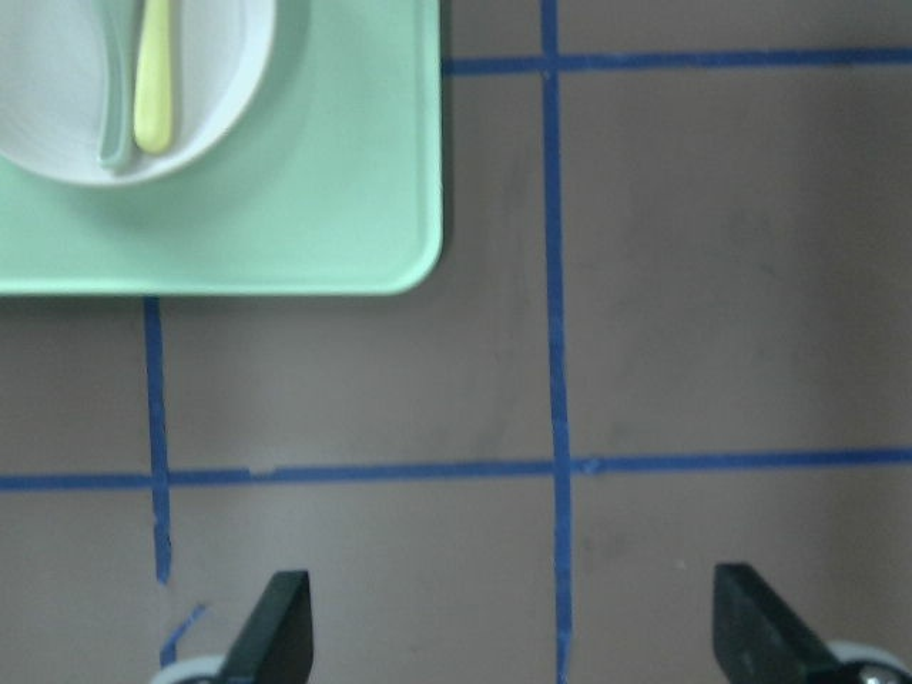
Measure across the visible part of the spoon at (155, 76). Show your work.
Physical size ≈ 2.1 cm
Edge pixels: (136, 76), (171, 76)
Size in pixels = 171 - 136 = 35 px
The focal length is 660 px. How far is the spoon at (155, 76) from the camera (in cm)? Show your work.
Depth = focal length · physical size / size in pixels = 660 · 2.1 / 35 = 39.6 cm
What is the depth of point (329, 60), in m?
0.39
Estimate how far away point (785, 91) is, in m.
0.40
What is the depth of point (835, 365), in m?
0.41
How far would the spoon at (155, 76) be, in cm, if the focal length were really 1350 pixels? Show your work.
Depth = focal length · physical size / size in pixels = 1350 · 2.1 / 35 = 81.0 cm
